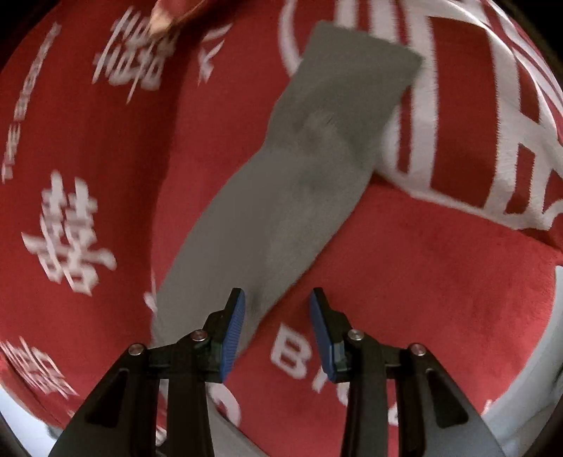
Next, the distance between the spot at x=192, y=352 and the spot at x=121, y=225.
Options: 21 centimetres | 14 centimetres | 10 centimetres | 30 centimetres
30 centimetres

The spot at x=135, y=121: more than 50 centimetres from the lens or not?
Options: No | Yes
No

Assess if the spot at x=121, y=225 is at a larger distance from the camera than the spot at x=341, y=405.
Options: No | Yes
Yes

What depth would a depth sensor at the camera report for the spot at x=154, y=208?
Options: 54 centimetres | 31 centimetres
31 centimetres

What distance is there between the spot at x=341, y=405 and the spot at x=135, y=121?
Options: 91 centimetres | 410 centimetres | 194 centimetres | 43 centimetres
43 centimetres

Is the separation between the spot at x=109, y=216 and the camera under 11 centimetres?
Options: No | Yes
No

